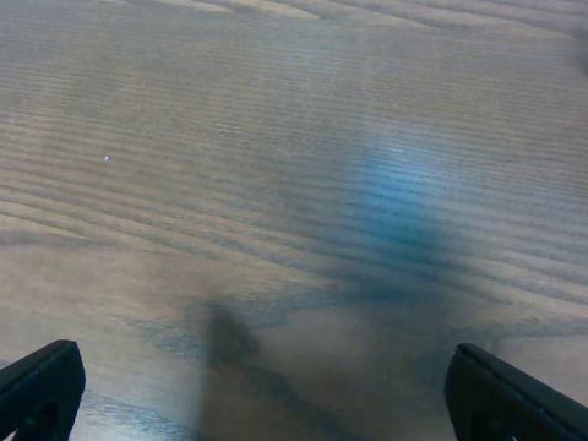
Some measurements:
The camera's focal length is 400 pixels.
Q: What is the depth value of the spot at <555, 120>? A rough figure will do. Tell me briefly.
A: 23 cm.
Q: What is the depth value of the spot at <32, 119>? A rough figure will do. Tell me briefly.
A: 23 cm.
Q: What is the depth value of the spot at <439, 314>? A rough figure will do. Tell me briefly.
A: 18 cm.
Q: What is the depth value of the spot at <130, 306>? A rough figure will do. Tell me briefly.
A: 18 cm.
